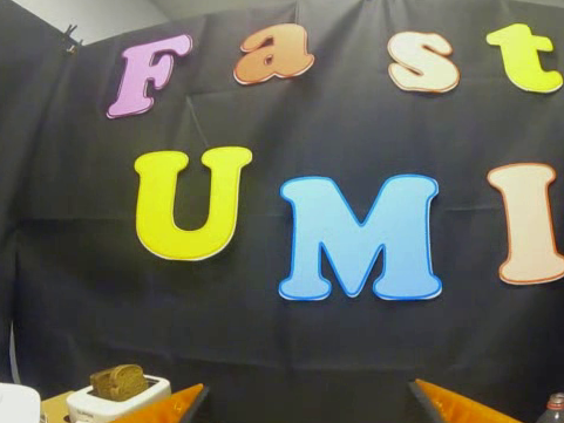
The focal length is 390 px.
**Given the spot at pixel (520, 334) and the spot at pixel (222, 218), return the one farther from the camera.**
spot at pixel (222, 218)

**Which is nearest the camera out of the spot at pixel (121, 14) and the spot at pixel (283, 106)?**
spot at pixel (283, 106)

**How far is the spot at pixel (76, 314) from me, looking through this camera, in cm?**
90.0

**Checking: how far is the spot at pixel (114, 217) from my camera right now, in cm?**
94.9

